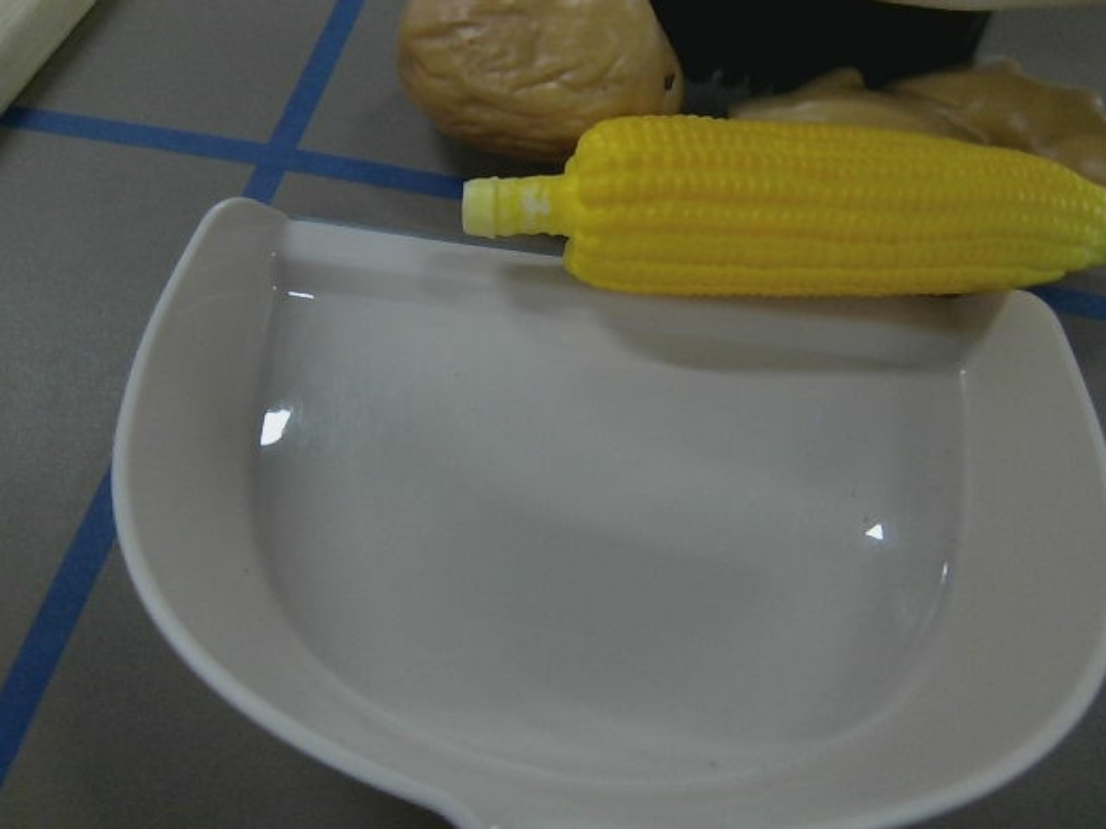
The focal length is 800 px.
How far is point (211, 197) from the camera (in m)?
0.263
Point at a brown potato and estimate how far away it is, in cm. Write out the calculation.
Pixel: (512, 76)
Opposite edges: (401, 81), (681, 81)
Size in pixels = 681 − 401 = 280 px
Physical size ≈ 8.5 cm
Depth = focal length × physical size ÷ size in pixels = 800 × 8.5 ÷ 280 = 24.3 cm
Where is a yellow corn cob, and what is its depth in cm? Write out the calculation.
Pixel: (666, 202)
Opposite edges: (784, 123), (784, 294)
Size in pixels = 294 − 123 = 171 px
Physical size ≈ 4.5 cm
Depth = focal length × physical size ÷ size in pixels = 800 × 4.5 ÷ 171 = 21.1 cm
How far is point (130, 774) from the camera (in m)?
0.182
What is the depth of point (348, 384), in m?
0.230
